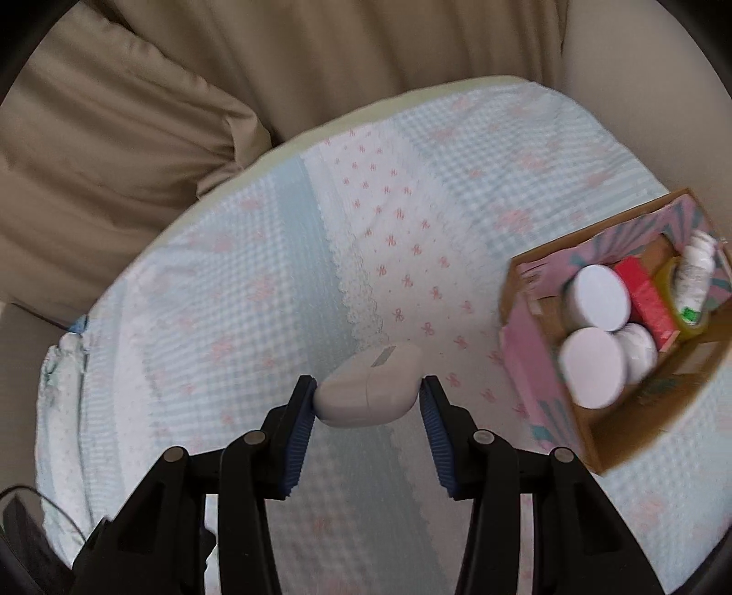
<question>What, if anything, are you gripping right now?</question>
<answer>A smooth, rounded white object</answer>
<question>What's the range from the camera to the spot at pixel column 318, row 173?</question>
<answer>0.428 m</answer>
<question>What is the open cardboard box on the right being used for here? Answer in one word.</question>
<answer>Storage</answer>
<question>What depth would a depth sensor at the camera report for the spot seen at column 370, row 387?</question>
<answer>0.102 m</answer>
<question>Which is nearer to us in this shot, the spot at pixel column 423, row 308 or the spot at pixel column 197, row 200?</question>
<answer>the spot at pixel column 423, row 308</answer>
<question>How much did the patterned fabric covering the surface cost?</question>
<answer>I can't tell its price from a photo.</answer>
